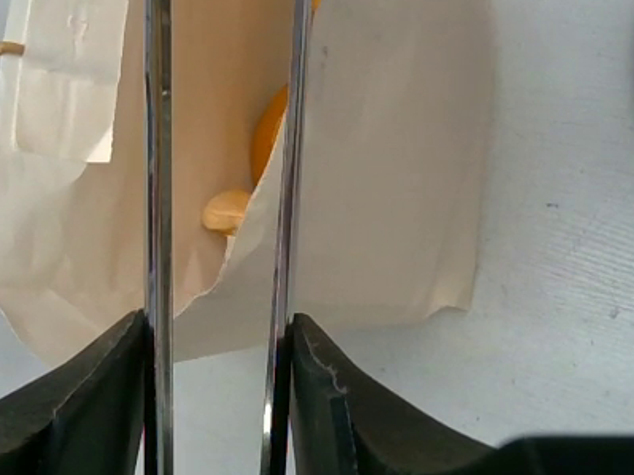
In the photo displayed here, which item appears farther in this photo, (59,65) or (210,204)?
(210,204)

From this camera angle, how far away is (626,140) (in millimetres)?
416

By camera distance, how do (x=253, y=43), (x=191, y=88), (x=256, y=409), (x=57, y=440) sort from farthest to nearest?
(x=256, y=409)
(x=253, y=43)
(x=191, y=88)
(x=57, y=440)

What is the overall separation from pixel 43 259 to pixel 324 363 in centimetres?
16.5

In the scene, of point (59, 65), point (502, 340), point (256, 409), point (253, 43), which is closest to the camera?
point (59, 65)

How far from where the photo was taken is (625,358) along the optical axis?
1.303 feet

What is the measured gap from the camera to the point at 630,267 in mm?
404

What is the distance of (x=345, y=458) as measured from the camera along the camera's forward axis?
72 mm

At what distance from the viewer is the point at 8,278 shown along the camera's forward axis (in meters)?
0.22

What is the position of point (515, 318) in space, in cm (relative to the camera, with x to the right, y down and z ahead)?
(13.0, 5.4, 42.6)

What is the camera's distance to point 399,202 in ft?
1.04

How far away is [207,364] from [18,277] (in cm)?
30.5

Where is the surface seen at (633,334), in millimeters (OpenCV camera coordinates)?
(190, 59, 397)

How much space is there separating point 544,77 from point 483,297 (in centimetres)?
15.5

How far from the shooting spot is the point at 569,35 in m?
0.44

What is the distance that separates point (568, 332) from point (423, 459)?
1.228 feet

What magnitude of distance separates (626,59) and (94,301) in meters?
0.36

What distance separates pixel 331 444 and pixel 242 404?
43.6 centimetres

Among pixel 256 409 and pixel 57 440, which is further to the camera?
pixel 256 409

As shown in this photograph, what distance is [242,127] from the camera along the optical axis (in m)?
0.40

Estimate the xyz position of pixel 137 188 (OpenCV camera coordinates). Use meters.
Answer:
(-0.083, -0.023, 0.281)

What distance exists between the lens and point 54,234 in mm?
239

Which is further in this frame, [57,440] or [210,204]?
[210,204]
